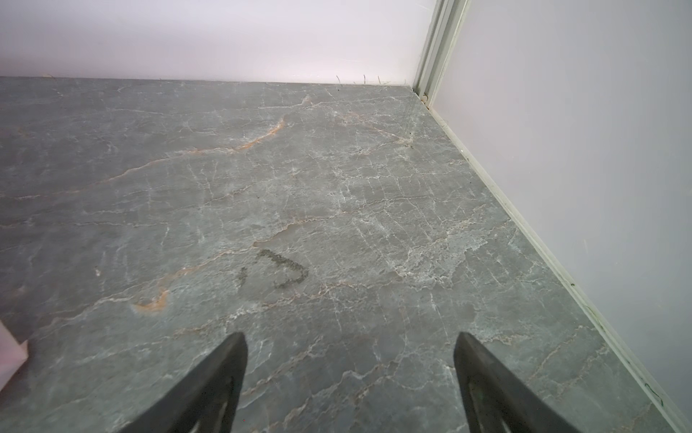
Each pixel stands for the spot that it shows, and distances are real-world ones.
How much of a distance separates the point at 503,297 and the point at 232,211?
231mm

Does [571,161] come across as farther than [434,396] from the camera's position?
Yes

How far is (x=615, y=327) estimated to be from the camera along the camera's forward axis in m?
0.190

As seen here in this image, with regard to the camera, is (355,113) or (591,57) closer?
(591,57)

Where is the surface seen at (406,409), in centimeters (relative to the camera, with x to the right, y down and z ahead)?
(3.3, 10.7, 13.8)

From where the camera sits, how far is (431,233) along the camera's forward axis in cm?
22.2

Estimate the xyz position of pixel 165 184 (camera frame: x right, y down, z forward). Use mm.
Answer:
(-166, -21, 219)

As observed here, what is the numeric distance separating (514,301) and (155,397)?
241mm

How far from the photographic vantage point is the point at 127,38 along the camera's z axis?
0.322 meters

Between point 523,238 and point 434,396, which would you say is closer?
point 434,396

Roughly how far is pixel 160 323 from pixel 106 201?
12.1 centimetres

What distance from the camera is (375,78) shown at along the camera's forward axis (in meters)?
0.441

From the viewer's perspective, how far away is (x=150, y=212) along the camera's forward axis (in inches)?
7.81

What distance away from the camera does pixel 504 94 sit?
301 mm

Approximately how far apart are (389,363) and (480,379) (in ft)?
0.284

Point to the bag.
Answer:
[11, 352]

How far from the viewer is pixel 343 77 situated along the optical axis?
0.425 meters

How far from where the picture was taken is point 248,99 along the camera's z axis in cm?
32.7
